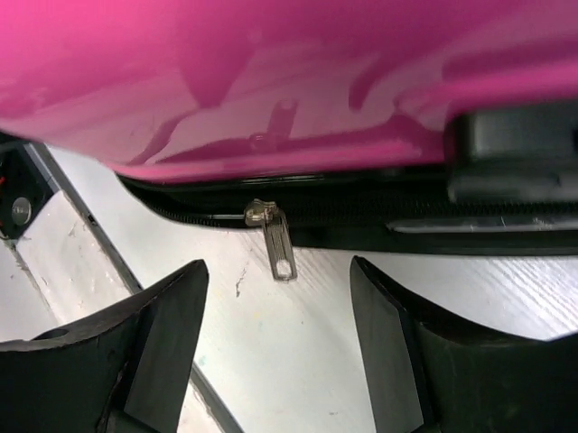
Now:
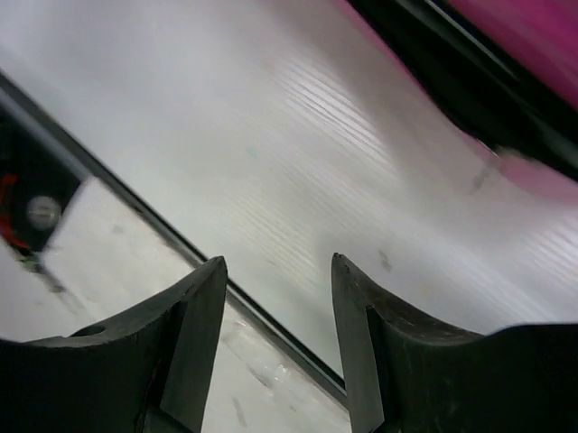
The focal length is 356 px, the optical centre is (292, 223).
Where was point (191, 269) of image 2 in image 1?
[118, 274]
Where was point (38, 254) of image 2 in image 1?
[14, 241]
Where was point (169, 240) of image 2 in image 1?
[106, 248]
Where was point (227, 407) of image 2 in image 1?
hidden
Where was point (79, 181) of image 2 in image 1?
[53, 193]
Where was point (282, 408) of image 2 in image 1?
hidden
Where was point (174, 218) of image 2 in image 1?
[112, 233]
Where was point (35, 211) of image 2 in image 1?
[20, 207]
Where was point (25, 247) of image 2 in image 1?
[9, 233]
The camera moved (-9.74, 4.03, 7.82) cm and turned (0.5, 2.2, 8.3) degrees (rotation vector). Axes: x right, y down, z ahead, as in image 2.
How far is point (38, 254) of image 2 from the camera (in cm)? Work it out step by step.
Match in image 1: (14, 241)
Lens distortion: too large to triangulate
Depth by eye ≈ 28.9 cm
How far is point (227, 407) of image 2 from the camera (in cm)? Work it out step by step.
Match in image 1: hidden, so can't triangulate
Depth by eye ≈ 22.0 cm
